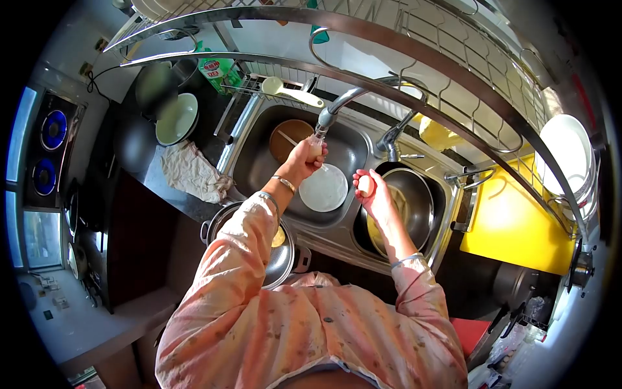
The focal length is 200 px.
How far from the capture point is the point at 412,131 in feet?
1.932

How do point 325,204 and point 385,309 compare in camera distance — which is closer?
point 385,309

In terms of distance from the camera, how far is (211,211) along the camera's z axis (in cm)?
61.5

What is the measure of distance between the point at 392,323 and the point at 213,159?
2.208 ft

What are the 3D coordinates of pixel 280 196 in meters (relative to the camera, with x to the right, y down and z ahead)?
(-0.061, 0.002, 0.392)

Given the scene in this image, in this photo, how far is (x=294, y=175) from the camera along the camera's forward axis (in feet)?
1.430

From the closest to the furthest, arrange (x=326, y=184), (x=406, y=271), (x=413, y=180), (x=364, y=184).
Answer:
1. (x=406, y=271)
2. (x=364, y=184)
3. (x=413, y=180)
4. (x=326, y=184)

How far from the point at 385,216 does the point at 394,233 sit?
0.140 ft

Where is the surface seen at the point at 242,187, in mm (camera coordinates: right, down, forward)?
(-265, -31, 736)

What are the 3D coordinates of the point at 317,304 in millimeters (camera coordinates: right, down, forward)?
(10, 191, 313)

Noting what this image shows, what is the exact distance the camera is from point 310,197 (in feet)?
2.421

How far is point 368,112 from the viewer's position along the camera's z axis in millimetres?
595

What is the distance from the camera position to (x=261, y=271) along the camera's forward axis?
0.307 m

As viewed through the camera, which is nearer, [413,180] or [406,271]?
[406,271]

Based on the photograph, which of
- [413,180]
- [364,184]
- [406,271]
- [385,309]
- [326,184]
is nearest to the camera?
[385,309]

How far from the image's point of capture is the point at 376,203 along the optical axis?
44.6 centimetres

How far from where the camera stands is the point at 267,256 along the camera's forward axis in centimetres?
34.1

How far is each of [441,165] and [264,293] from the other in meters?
0.652

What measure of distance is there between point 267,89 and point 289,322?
0.521 metres

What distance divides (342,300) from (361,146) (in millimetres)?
555

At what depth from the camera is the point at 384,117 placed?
0.587 m

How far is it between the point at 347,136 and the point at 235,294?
64.4 centimetres

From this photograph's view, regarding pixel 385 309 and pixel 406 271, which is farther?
pixel 406 271
